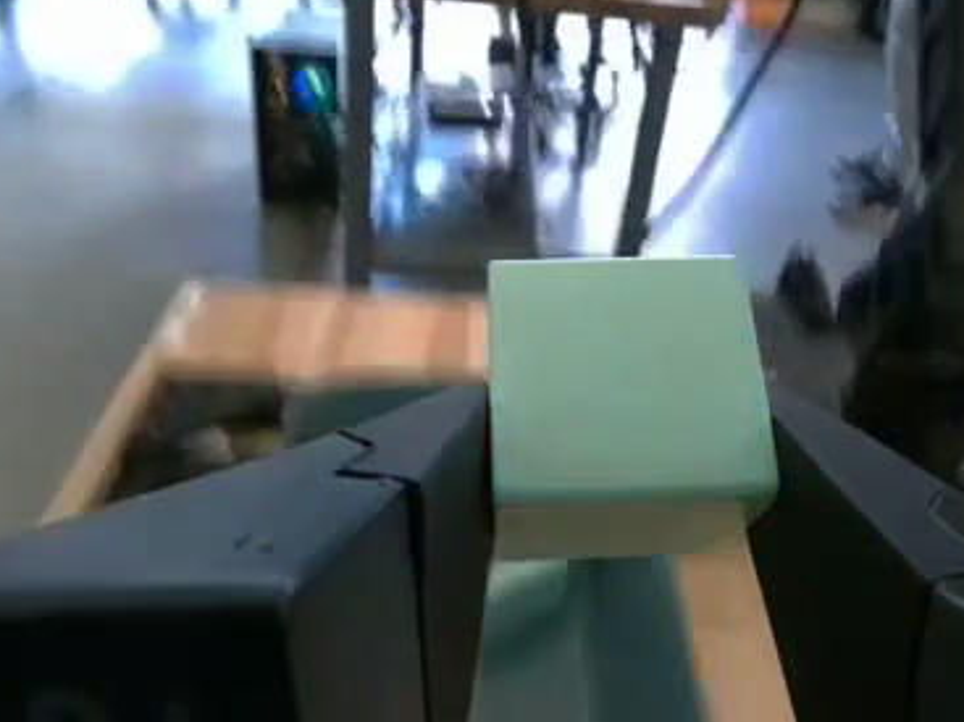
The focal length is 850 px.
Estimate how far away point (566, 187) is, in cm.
247.5
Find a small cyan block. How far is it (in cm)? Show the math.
Position in the image: (634, 450)
Edges: (493, 412), (766, 400)
Apparent span = √((766 − 493)² + (412 − 400)²) = 273 px
Real span ≈ 3.0 cm
Distance = focal length × real span / apparent span = 850 × 3.0 / 273 = 9.3 cm
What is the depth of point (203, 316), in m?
0.509
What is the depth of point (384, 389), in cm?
35.7
